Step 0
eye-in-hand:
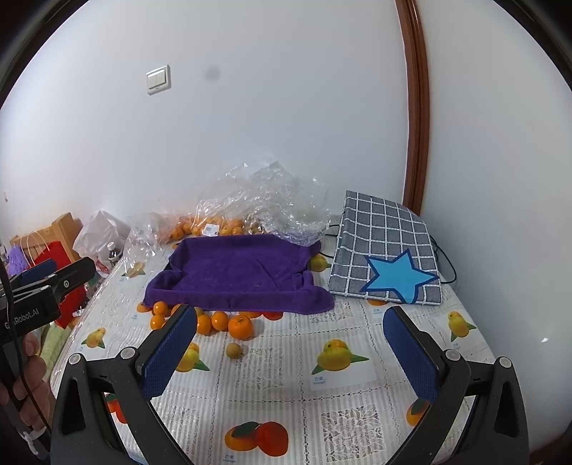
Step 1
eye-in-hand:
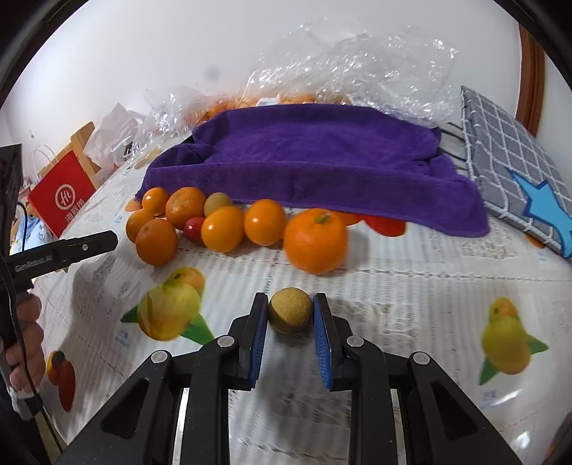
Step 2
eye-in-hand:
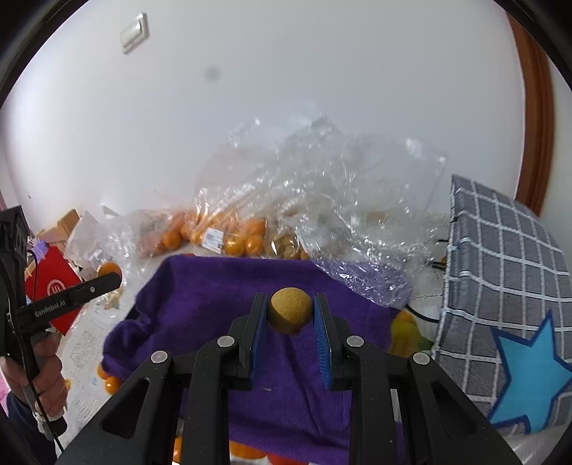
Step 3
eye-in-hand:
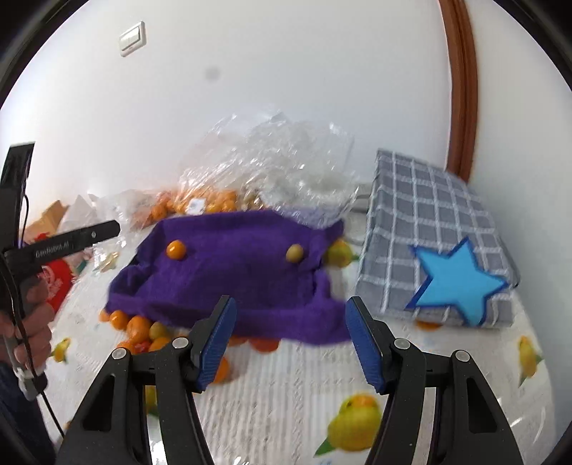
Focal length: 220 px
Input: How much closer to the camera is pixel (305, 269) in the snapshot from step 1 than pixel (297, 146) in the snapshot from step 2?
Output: 19.2 centimetres
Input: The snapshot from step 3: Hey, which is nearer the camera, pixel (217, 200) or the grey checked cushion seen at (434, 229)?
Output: The grey checked cushion seen at (434, 229)
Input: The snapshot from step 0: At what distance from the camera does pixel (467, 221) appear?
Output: 42.1 centimetres
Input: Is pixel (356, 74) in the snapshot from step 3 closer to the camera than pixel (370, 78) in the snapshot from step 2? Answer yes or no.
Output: No
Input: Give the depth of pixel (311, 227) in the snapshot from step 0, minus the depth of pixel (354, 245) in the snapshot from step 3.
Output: 19.6 centimetres
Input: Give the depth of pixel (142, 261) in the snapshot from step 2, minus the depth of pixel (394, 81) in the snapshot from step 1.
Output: 10.3 centimetres
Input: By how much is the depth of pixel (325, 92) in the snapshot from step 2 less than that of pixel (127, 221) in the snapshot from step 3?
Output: 11.3 centimetres
